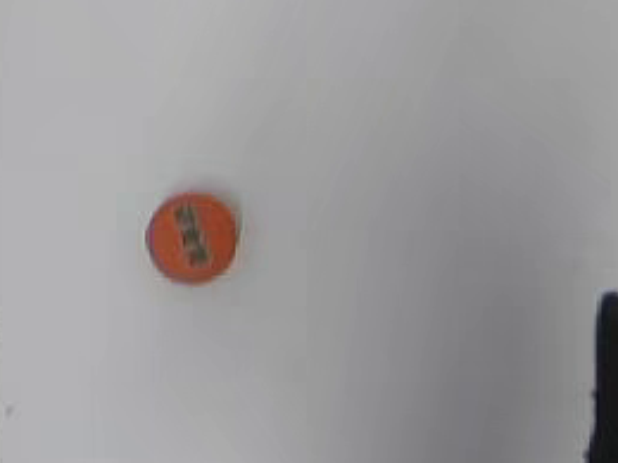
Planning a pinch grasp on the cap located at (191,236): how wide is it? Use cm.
3.0
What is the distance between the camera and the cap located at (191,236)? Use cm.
37.4
